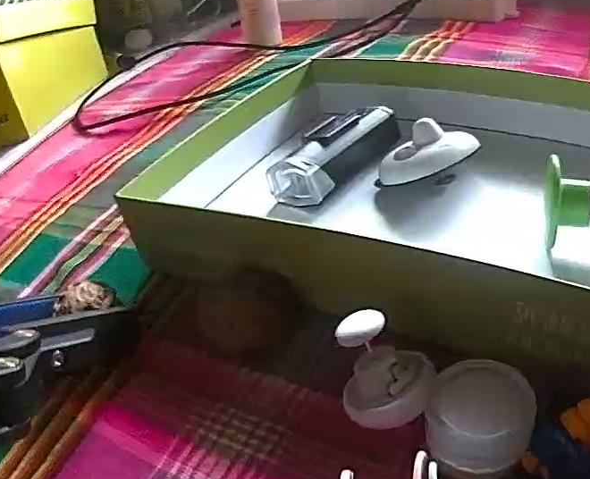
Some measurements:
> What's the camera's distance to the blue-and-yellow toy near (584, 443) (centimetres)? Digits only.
10.5
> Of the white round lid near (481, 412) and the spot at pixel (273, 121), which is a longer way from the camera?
spot at pixel (273, 121)
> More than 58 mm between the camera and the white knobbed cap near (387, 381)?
Yep.
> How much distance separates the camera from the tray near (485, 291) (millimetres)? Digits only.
133
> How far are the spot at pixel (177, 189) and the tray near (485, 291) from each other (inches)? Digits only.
5.7
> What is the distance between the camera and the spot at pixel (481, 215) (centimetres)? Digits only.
20.5
